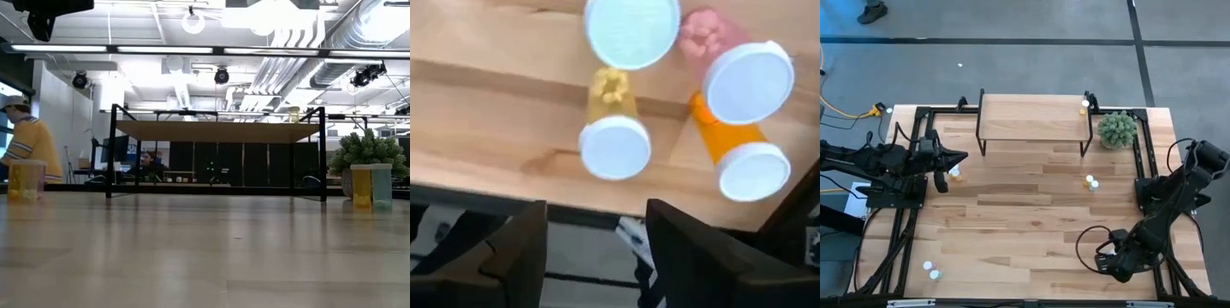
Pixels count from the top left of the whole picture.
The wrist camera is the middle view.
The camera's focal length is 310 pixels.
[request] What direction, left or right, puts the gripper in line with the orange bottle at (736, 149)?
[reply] Right.
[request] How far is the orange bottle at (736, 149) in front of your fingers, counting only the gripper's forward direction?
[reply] 0.7 in.
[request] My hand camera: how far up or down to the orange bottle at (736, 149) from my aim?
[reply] 0.6 in up.
